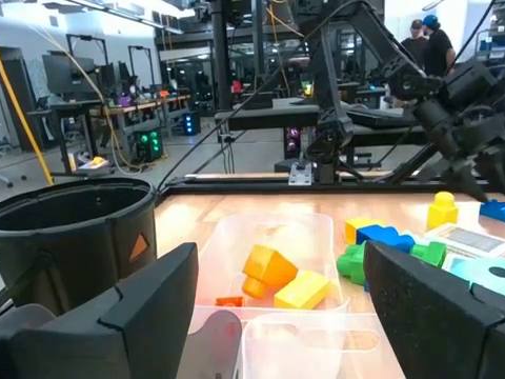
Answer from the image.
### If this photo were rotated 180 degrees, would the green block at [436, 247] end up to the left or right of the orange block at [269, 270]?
Left

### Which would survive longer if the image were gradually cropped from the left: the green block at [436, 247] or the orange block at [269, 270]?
The green block

